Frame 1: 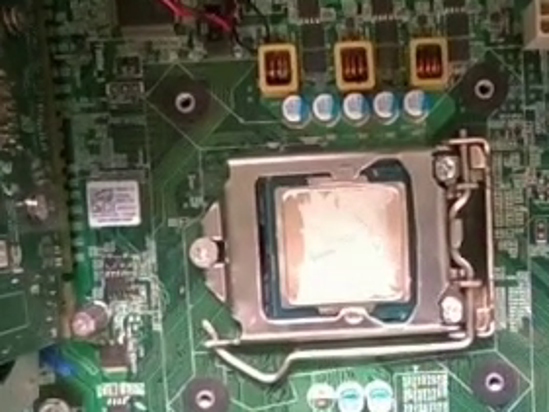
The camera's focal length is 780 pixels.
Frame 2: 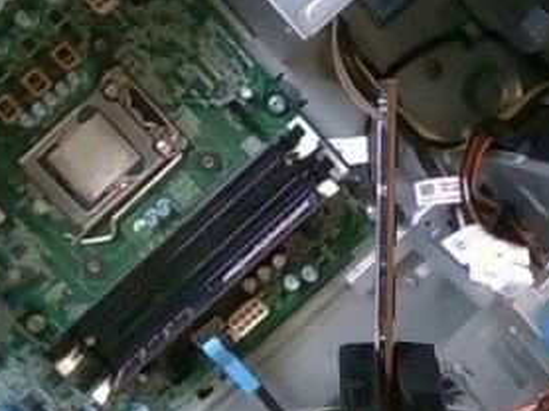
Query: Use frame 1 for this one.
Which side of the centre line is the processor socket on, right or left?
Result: Right.
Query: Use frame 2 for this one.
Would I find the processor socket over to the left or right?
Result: Left.
